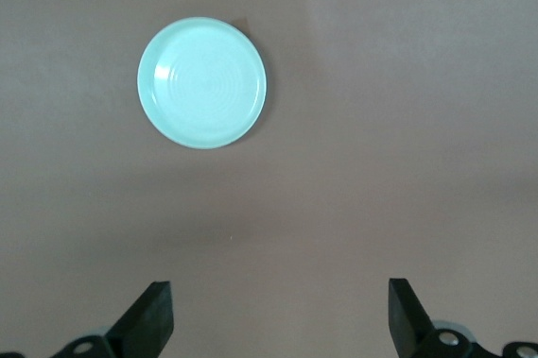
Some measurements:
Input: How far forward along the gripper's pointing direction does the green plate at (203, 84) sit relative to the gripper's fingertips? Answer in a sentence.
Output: Measured along the approach axis, the fingertips are short of the green plate at (203, 84) by 15 in.
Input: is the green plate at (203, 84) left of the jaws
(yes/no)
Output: yes
